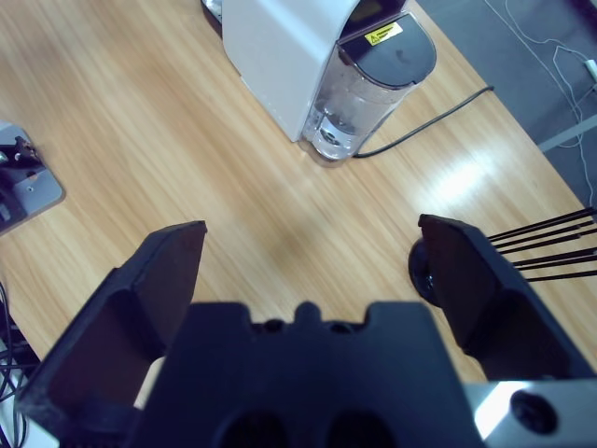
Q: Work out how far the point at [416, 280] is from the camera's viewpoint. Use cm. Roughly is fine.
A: approx. 39 centimetres
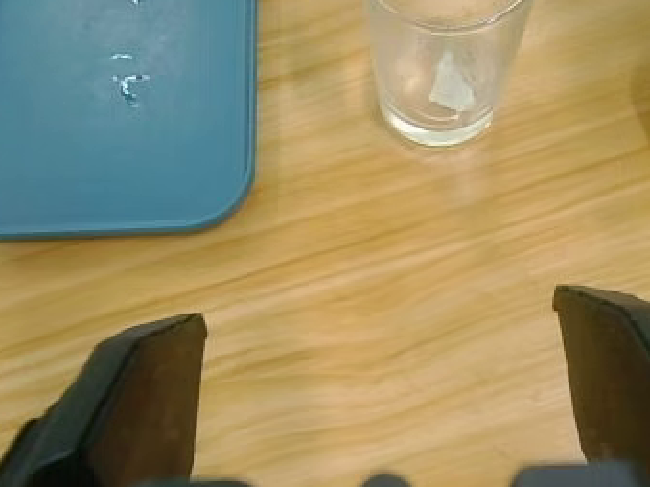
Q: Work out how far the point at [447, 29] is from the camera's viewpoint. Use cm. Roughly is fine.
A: approx. 23 centimetres
